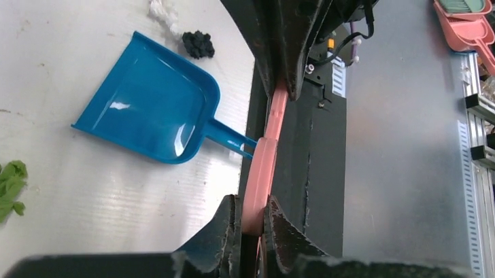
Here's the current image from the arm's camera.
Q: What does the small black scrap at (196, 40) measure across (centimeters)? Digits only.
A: 3.2
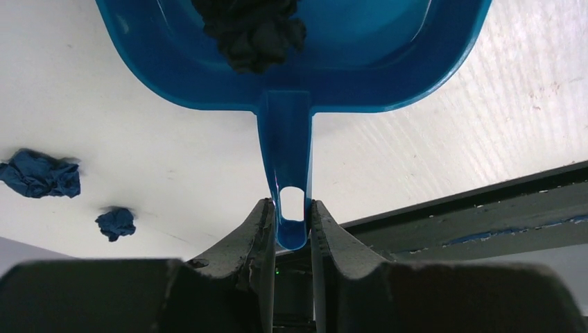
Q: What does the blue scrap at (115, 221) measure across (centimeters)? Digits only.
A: 3.4
